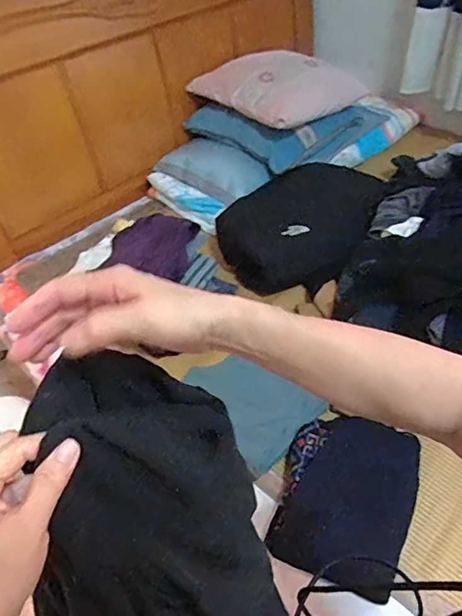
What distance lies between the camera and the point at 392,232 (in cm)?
113.7

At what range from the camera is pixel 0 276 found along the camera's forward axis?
4.803ft

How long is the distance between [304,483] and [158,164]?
1213 millimetres

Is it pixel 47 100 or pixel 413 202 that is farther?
pixel 47 100

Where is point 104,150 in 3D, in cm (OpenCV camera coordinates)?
(-38.5, -48.8, 156.8)

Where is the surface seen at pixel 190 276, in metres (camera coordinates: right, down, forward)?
(-0.087, -0.072, 1.133)

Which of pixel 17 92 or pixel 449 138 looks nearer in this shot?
pixel 17 92

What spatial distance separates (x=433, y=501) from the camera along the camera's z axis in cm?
89.9

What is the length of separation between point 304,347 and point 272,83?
1.455 metres

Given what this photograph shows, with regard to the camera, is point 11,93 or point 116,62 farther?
point 116,62

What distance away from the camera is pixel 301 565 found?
841mm

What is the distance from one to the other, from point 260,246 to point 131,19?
2.545ft

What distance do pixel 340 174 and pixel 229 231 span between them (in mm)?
366

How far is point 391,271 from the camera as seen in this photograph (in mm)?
1130

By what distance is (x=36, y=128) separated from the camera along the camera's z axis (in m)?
1.443

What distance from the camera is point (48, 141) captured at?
147.3 cm

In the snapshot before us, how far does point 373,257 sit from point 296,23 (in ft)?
3.927

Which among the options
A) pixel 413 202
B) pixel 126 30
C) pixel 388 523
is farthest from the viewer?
pixel 126 30

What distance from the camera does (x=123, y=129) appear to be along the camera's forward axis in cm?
157.9

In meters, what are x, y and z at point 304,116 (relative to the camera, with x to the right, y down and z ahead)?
(0.266, -0.664, 1.680)

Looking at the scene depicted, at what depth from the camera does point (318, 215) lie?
1298 millimetres

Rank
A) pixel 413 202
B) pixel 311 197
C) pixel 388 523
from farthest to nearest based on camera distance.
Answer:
pixel 311 197 > pixel 413 202 > pixel 388 523

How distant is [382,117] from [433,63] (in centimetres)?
41.0
